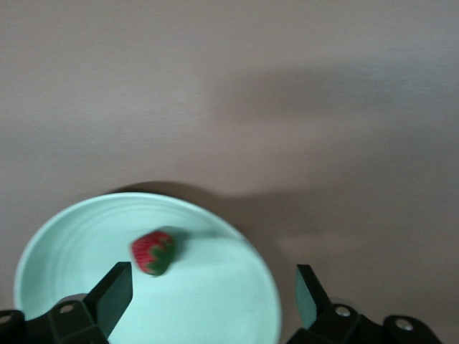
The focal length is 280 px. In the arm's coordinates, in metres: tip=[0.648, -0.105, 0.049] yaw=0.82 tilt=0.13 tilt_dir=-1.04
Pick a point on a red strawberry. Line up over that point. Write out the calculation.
Red strawberry: at (153, 250)
Spot straight below the gripper: (220, 244)
Offset right in the image: about -0.043 m
Offset up in the image: about 0.006 m (as if seen from straight overhead; perspective puts the point's pixel below the landing spot)
Image right, in the arm's axes = (cos(yaw), sin(yaw)) = (cos(0.82), sin(0.82)) = (0.682, 0.731)
Image up, in the arm's axes = (-sin(yaw), cos(yaw)) = (-0.731, 0.682)
Move = offset right * image right + offset up * image up = -0.043 * (0.682, 0.731) + 0.006 * (-0.731, 0.682) = (-0.034, -0.027) m
Target = tip + move = (0.648, -0.105) + (-0.034, -0.027) = (0.614, -0.132) m
Distance to move = sqrt((-0.034)^2 + (-0.027)^2) = 0.043 m
Already lined up (within 0.02 m)? 0.043 >= 0.02, so no
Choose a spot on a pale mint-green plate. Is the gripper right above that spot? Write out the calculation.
Pale mint-green plate: at (216, 295)
Spot straight below the gripper: (220, 244)
Offset right in the image: about -0.005 m
Offset up in the image: about -0.047 m
Image right, in the arm's axes = (cos(yaw), sin(yaw)) = (cos(0.82), sin(0.82)) = (0.682, 0.731)
Image up, in the arm's axes = (-sin(yaw), cos(yaw)) = (-0.731, 0.682)
Move = offset right * image right + offset up * image up = -0.005 * (0.682, 0.731) + (-0.047) * (-0.731, 0.682) = (0.031, -0.036) m
Target = tip + move = (0.648, -0.105) + (0.031, -0.036) = (0.679, -0.141) m
Distance to move = sqrt(0.031^2 + (-0.036)^2) = 0.048 m
Lined up (within 0.02 m)? 0.048 >= 0.02, so no
